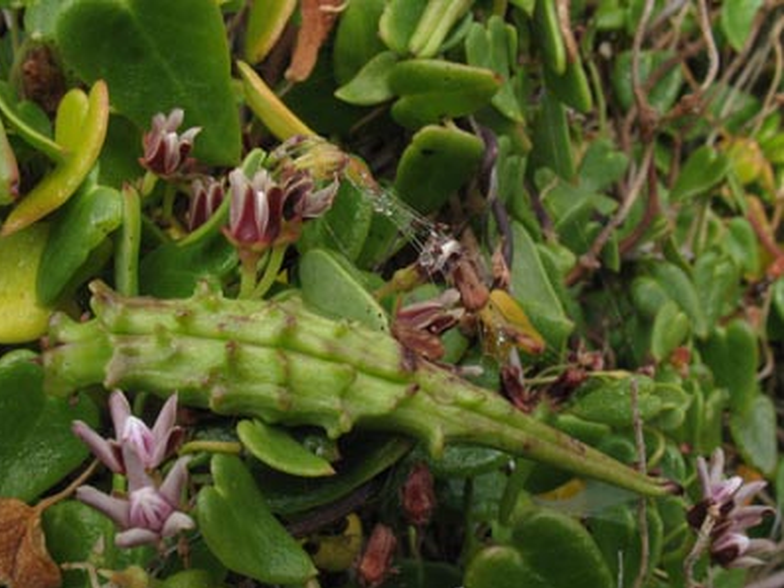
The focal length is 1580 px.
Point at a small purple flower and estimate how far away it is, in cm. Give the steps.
Position in the image: (729, 515)
Edges: (713, 452), (745, 565)
Size in the image = sqrt((745 - 713)^2 + (565 - 452)^2) = 117 px
Physical size ≈ 1.2 cm
Distance from the camera = focal length * physical size / size in the image = 1580 * 1.2 / 117 = 16.2 cm
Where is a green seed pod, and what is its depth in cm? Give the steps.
Position in the image: (299, 377)
Edges: (56, 324), (666, 490)
Size in the image = sqrt((666 - 56)^2 + (490 - 324)^2) = 632 px
Physical size ≈ 5.6 cm
Distance from the camera = focal length * physical size / size in the image = 1580 * 5.6 / 632 = 14.0 cm
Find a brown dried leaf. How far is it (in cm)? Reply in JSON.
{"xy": [10, 551], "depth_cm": 14.5}
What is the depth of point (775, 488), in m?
0.203
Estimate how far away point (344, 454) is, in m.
0.145
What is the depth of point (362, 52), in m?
0.168
